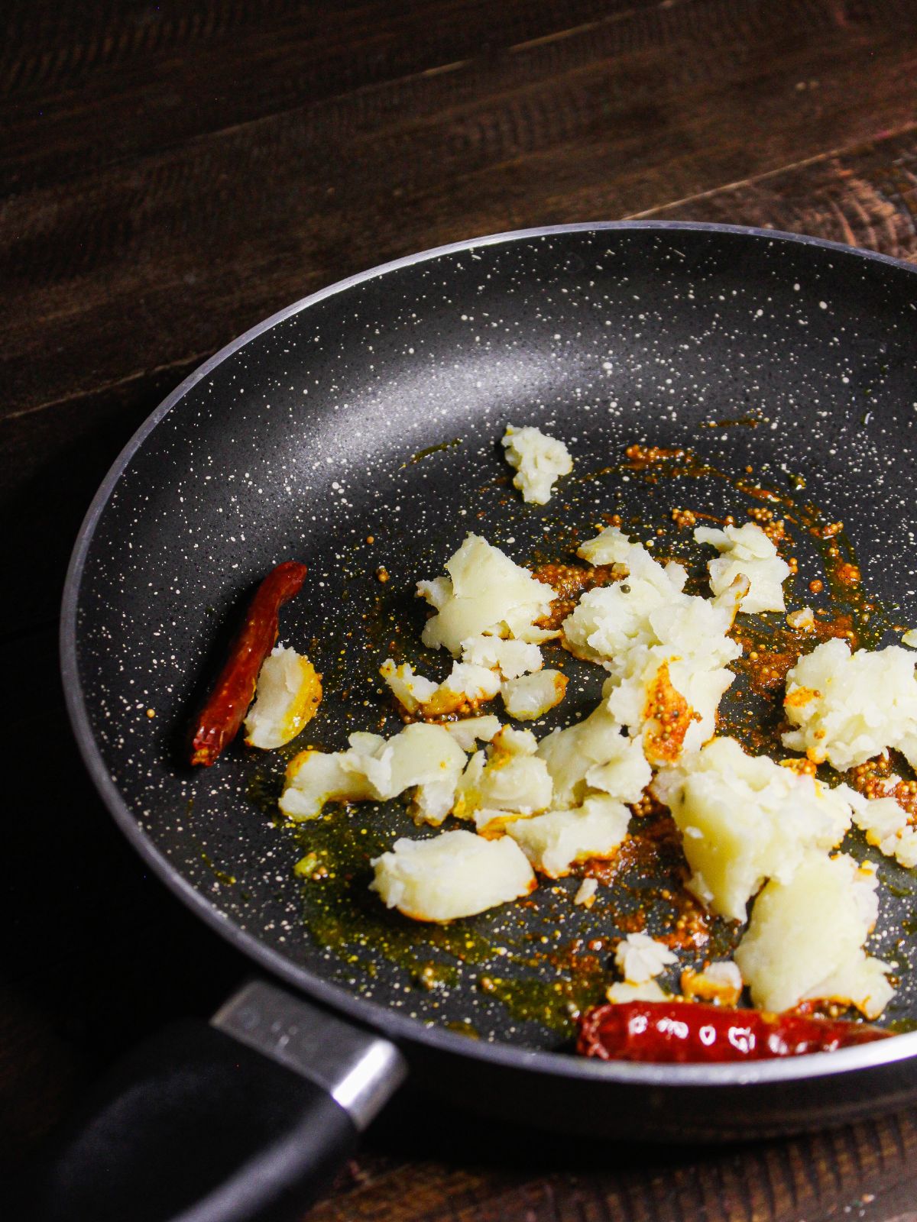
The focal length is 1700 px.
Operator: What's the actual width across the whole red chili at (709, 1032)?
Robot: 1.1 centimetres
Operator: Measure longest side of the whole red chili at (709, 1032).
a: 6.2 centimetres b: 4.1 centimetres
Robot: a
